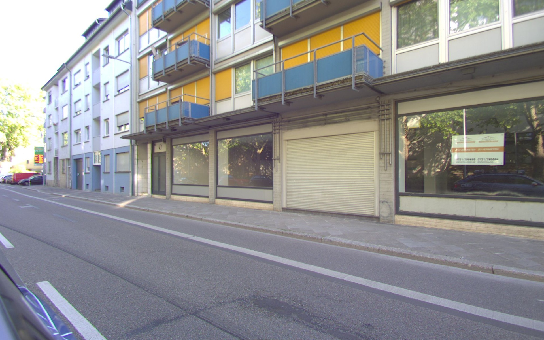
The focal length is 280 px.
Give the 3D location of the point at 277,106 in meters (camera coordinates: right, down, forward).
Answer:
(0.34, -2.03, 9.49)

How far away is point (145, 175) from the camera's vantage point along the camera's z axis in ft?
61.5

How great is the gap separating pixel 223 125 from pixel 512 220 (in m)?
10.0

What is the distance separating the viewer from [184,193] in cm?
1487

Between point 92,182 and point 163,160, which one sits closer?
point 163,160

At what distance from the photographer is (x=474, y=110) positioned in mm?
7204

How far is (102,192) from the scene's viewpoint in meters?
22.7

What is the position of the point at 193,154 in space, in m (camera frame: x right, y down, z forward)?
(-4.45, -0.85, 16.83)

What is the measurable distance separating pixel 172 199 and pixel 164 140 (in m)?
3.37

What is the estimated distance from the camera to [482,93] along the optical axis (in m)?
6.56

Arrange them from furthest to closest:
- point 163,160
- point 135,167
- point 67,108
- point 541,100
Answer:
1. point 67,108
2. point 135,167
3. point 163,160
4. point 541,100

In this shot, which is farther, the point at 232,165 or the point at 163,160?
the point at 232,165

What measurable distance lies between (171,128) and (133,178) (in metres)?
7.54

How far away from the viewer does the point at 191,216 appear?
10216 millimetres

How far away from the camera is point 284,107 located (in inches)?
373

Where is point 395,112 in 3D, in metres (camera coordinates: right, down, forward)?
(3.51, -1.52, 7.79)

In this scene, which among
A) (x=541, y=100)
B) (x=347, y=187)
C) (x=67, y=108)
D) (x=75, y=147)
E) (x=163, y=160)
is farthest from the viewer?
(x=67, y=108)

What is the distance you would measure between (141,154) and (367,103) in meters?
15.3

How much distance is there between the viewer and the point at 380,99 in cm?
803

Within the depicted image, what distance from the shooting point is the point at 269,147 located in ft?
67.8

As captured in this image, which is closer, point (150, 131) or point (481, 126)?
point (481, 126)

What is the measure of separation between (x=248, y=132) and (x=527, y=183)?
16.6m

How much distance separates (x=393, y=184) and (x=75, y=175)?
31.2 m
